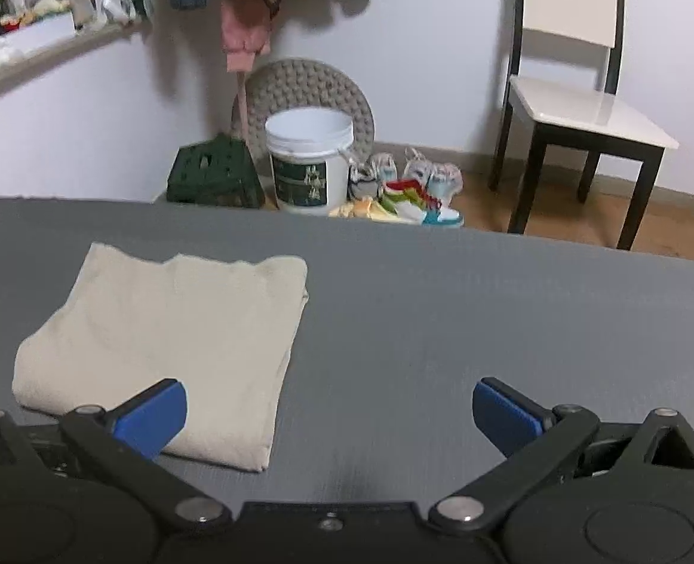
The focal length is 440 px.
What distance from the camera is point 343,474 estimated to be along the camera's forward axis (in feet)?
0.760

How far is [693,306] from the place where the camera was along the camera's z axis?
1.088 ft

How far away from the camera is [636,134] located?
871 millimetres

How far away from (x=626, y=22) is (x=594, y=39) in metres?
0.175

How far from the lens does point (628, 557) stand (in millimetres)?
41

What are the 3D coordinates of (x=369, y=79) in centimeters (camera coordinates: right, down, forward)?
(8.1, -67.1, 137.1)

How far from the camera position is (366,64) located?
4.392 ft

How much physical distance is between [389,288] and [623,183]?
149.1 cm

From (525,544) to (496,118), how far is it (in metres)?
1.542

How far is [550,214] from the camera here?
1297mm

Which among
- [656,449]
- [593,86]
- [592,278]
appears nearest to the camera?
[656,449]

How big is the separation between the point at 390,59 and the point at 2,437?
1477 mm

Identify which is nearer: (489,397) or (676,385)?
(489,397)

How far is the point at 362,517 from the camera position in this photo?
0.186ft

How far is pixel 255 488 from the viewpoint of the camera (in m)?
0.223

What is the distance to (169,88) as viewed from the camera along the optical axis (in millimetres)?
1178

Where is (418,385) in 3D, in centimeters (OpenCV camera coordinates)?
(4.6, 6.6, 27.9)

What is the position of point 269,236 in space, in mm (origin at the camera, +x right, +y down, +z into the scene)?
(-70, -41, 397)

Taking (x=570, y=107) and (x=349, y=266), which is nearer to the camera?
(x=349, y=266)

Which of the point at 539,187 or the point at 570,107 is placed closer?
the point at 570,107

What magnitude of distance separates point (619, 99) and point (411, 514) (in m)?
1.460

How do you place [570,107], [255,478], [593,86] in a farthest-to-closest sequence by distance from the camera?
[593,86], [570,107], [255,478]

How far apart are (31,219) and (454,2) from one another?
1297mm
